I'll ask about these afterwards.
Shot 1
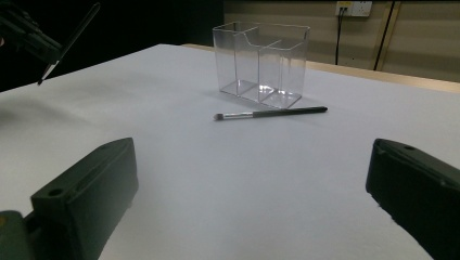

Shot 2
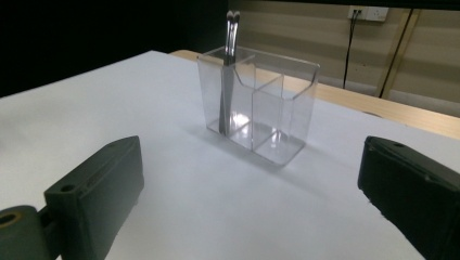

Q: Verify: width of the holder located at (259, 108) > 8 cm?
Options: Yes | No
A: Yes
